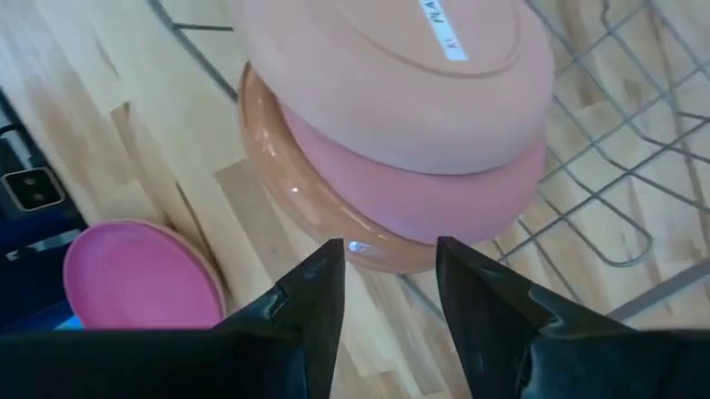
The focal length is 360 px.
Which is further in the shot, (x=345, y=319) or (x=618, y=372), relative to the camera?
(x=345, y=319)

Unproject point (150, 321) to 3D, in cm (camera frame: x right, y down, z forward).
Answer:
(-24.2, 14.6, 42.4)

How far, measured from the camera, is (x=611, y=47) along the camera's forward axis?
273mm

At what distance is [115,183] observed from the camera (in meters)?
0.40

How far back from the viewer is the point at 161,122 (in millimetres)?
365

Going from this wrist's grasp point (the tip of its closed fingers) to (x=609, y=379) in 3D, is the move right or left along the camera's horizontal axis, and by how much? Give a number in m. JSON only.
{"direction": "right", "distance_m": 0.021}

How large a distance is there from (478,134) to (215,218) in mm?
302

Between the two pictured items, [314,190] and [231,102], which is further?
[231,102]

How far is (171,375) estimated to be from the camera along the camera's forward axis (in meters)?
0.04

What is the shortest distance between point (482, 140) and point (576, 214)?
198 millimetres

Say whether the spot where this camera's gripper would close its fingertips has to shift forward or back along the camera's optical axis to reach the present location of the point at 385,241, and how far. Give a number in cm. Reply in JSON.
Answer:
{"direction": "forward", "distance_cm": 6.5}

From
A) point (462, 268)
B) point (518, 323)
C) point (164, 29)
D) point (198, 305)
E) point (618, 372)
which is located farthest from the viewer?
point (198, 305)

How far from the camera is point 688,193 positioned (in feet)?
0.95

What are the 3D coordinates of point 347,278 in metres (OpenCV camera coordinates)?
(-0.007, 0.082, 0.373)

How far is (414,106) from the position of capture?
160 millimetres

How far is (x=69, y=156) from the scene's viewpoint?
0.40 metres

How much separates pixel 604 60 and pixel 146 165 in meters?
0.43

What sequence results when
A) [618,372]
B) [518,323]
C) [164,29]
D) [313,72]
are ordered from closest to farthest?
[618,372], [518,323], [313,72], [164,29]

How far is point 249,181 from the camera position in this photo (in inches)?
14.32

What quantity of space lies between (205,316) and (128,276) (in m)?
0.10

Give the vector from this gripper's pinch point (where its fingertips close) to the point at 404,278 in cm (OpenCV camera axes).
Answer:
(3.9, 6.1, 25.2)

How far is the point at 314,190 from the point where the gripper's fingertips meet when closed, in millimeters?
73

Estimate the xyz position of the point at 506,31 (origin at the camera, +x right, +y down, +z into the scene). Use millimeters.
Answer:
(81, -89, 191)

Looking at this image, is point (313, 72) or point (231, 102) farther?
point (231, 102)

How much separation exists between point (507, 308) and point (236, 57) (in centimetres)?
33.5

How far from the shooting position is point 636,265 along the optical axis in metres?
0.31
